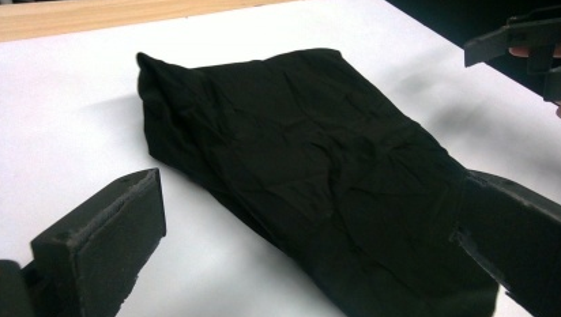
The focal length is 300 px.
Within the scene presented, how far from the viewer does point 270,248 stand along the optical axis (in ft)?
0.592

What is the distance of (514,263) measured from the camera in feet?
0.225

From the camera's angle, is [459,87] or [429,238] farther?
[459,87]

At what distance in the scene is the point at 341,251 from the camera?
0.620 ft

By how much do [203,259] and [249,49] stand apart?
0.759ft

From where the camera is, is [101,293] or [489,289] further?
[489,289]

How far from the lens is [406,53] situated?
41.4 centimetres

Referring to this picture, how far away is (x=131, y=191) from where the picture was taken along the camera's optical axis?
0.238ft

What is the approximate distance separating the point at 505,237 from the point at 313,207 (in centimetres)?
13.4

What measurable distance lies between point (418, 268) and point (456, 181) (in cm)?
10.7

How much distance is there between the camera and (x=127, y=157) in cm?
19.6

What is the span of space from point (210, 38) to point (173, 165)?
180mm

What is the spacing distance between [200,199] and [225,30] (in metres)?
0.222

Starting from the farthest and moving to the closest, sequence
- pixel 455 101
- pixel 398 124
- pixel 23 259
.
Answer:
1. pixel 455 101
2. pixel 398 124
3. pixel 23 259

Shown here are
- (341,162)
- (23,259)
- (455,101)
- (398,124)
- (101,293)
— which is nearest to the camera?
(101,293)

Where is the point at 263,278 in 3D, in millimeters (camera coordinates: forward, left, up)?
(169, 10, -69)

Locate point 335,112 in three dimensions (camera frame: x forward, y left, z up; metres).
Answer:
(0.272, -0.051, 0.043)

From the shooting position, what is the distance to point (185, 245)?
0.554ft

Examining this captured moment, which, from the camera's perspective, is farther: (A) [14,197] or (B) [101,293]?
(A) [14,197]

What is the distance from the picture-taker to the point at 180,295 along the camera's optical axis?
0.500ft

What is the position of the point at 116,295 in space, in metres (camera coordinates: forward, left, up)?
(0.065, 0.036, -0.031)

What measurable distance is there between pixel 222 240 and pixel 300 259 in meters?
0.048

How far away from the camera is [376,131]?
0.275 meters
